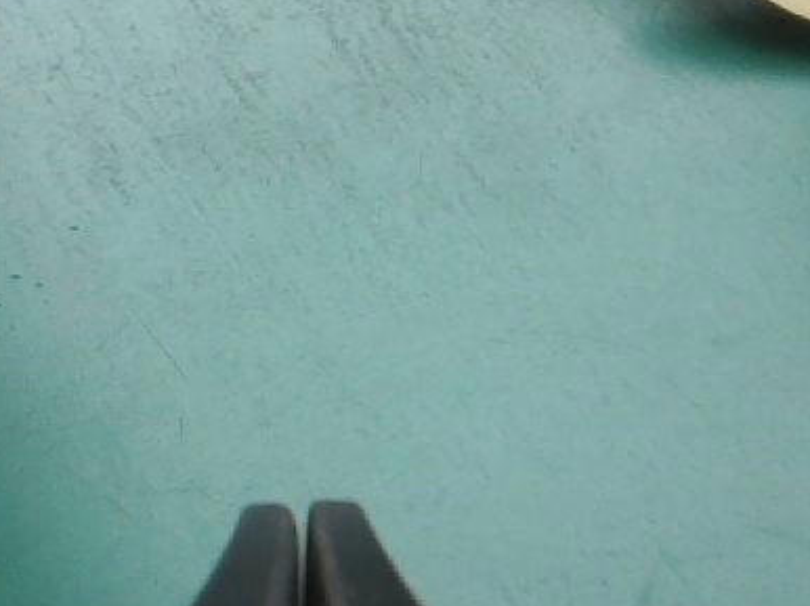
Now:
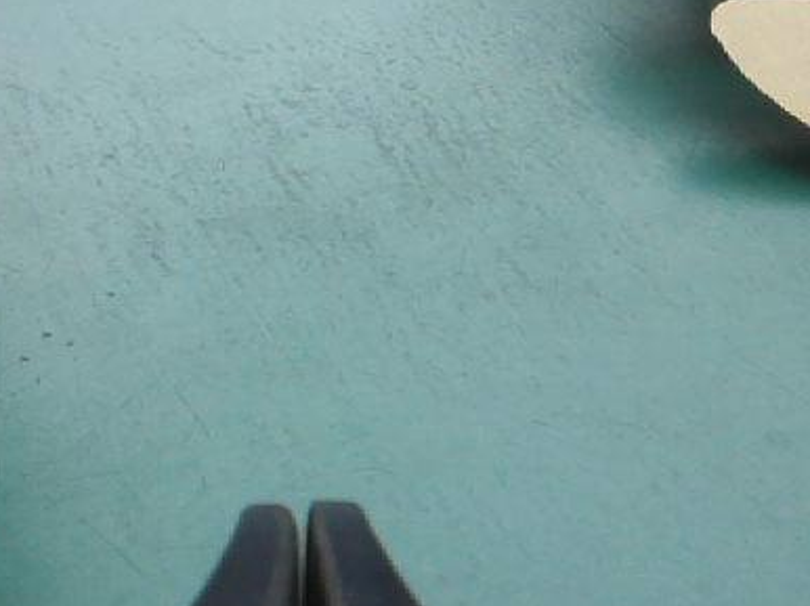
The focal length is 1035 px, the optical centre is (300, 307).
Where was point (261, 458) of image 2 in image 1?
[235, 395]
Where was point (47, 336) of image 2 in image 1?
[15, 278]
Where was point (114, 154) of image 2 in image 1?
[61, 64]
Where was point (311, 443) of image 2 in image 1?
[282, 377]
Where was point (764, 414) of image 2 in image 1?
[711, 317]
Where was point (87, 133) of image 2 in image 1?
[30, 40]
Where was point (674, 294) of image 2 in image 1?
[628, 192]
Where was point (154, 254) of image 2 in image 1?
[112, 180]
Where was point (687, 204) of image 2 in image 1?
[643, 89]
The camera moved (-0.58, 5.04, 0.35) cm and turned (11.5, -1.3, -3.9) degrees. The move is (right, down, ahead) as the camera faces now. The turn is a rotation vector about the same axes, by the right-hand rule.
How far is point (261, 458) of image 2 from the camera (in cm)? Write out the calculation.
In image 1: (235, 395)
Lens distortion: small
Without the rotation = (235, 395) rotated by (-11.5, 1.3, 3.9) degrees = (243, 606)
Disparity in y = 606 - 458 = 148 px
Pixels from centre = 606 - 307 = 299 px
Depth = (focal length * move down - pixels from centre * move ahead) / disparity = (1035 * 5.04 - 299 * 0.35) / 148 = (5216.4 - 104.65) / 148 = 5111.75 / 148 = 34.5 cm
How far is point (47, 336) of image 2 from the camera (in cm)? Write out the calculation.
In image 1: (15, 278)
Lens distortion: small
Without the rotation = (15, 278) rotated by (-11.5, 1.3, 3.9) degrees = (32, 468)
Disparity in y = 468 - 336 = 132 px
Pixels from centre = 468 - 307 = 161 px
Depth = (focal length * move down - pixels from centre * move ahead) / disparity = (1035 * 5.04 - 161 * 0.35) / 132 = (5216.4 - 56.35) / 132 = 5160.05 / 132 = 39.1 cm
